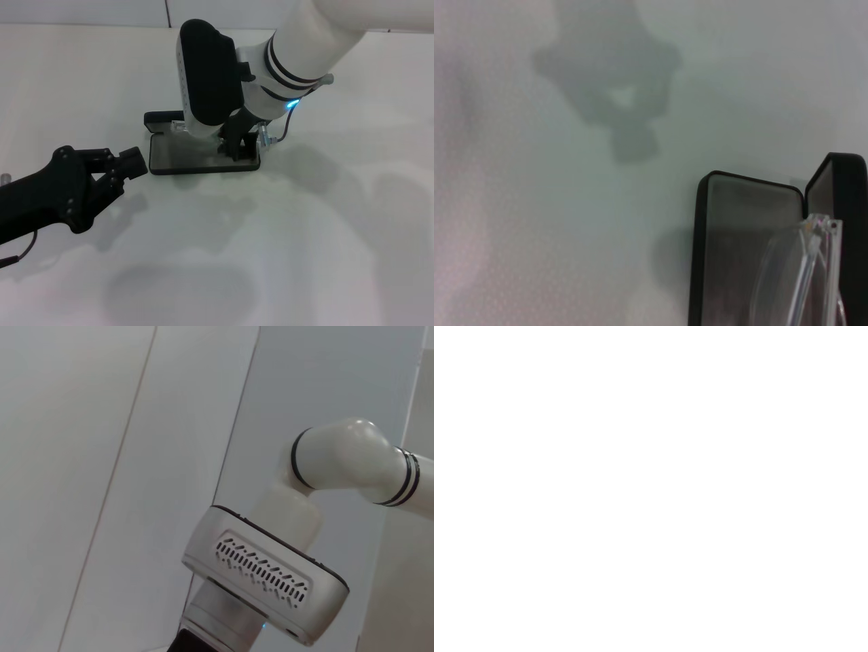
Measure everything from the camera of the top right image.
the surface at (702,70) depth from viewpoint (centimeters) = 26.9
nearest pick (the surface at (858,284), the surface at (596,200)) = surface at (858,284)
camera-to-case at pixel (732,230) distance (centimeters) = 23.0
